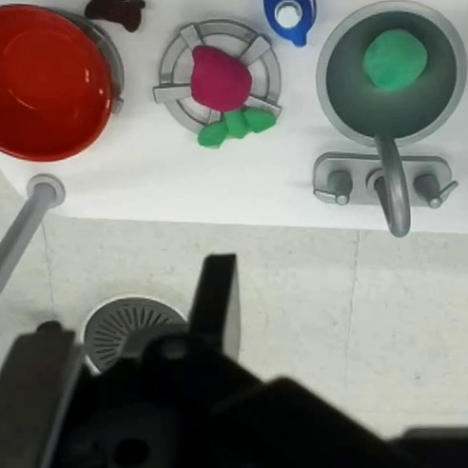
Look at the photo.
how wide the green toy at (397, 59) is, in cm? Around 6.4 cm, I'd say.
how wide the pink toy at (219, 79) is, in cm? Around 6.1 cm, I'd say.
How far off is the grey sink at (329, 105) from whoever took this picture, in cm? Roughly 76.2 cm.
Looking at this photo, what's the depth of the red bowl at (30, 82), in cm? Approximately 74.1 cm.
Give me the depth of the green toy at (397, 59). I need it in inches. It's 28.7 in away.
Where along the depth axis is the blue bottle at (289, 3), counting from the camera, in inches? It's roughly 26.2 in from the lens.
